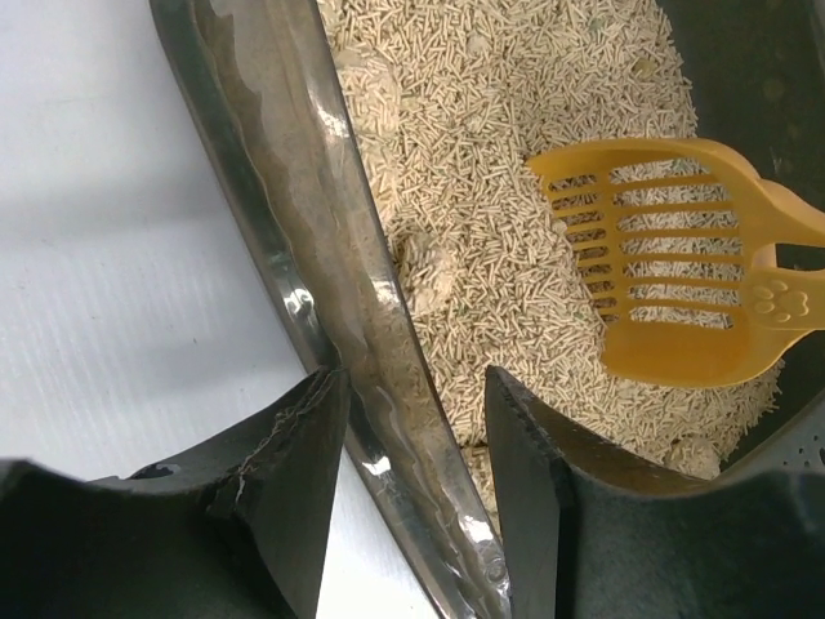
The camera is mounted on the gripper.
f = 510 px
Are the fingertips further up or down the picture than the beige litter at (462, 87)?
Down

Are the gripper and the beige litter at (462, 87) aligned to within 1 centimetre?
Nope

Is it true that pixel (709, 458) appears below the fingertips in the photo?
Yep

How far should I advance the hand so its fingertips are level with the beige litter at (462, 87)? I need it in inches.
5.5

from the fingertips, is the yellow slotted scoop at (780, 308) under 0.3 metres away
Yep

